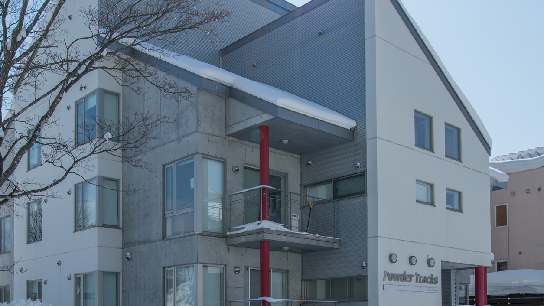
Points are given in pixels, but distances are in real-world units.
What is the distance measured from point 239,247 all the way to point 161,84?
470 centimetres

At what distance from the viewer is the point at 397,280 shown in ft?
51.3

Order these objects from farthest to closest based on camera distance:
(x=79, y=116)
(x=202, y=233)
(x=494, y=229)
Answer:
(x=494, y=229)
(x=79, y=116)
(x=202, y=233)

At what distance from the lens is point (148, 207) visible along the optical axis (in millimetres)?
16807

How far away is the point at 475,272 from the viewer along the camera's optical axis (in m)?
19.7

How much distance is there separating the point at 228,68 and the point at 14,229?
31.1 ft

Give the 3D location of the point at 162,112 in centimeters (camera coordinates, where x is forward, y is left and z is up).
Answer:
(1673, 292, 107)

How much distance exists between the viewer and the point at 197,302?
48.5ft

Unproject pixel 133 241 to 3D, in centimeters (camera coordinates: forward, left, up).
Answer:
(1720, 379, -242)

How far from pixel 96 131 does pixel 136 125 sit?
2091 mm

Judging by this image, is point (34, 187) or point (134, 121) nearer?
point (134, 121)

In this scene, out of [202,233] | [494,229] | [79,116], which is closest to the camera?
[202,233]

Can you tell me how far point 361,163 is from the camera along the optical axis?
1610 cm

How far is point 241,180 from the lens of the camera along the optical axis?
639 inches

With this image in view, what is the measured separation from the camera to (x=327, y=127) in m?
15.7

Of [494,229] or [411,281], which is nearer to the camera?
[411,281]

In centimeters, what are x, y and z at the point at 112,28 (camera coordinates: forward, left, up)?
(1268, 327, 254)

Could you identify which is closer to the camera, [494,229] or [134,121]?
[134,121]

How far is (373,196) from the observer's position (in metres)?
15.5

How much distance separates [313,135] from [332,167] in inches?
51.3

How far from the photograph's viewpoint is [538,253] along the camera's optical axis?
1075 inches

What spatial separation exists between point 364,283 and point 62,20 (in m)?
9.90

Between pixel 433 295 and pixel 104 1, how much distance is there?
37.1 feet
